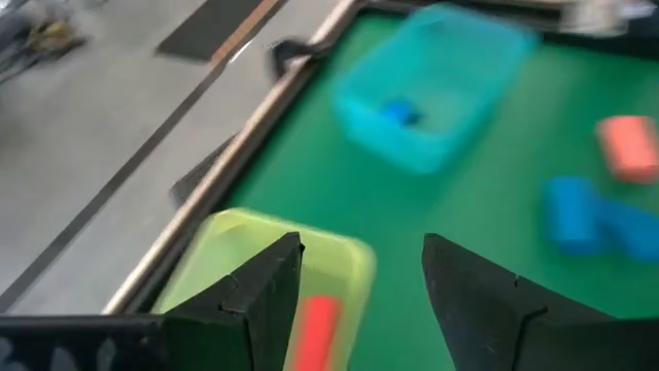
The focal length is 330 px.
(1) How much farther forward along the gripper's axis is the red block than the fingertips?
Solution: about 103 millimeters
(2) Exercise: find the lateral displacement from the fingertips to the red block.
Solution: left by 21 millimeters
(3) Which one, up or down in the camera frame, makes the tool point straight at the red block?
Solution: down
